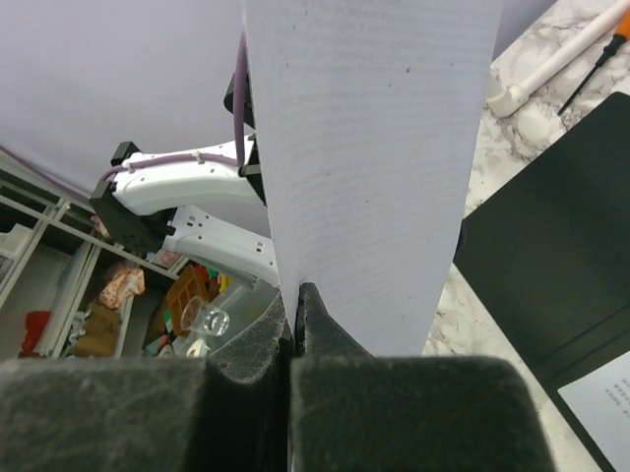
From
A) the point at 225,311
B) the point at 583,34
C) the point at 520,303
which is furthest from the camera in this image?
the point at 225,311

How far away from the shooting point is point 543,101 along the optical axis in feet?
1.92

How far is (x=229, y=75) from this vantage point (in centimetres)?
67.4

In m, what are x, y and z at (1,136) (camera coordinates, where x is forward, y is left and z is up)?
(0.680, 0.565, 0.183)

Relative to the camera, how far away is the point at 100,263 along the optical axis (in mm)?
2632

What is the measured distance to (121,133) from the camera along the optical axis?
711mm

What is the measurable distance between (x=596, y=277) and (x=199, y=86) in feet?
2.16

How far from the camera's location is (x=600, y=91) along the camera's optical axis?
0.52 meters

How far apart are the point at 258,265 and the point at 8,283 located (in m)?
2.15

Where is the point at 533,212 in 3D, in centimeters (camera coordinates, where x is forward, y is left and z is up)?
(51.5, -28.9, 3.5)

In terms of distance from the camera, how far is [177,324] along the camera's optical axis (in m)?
2.39

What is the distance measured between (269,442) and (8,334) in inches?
110.20

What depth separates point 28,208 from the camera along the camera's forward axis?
2.30 metres

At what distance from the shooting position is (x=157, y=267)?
2.63m

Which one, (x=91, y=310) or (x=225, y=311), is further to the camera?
(x=91, y=310)

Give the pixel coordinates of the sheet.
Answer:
[374, 147]

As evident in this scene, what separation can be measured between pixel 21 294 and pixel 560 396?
2.88 meters

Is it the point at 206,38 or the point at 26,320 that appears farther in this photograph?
the point at 26,320
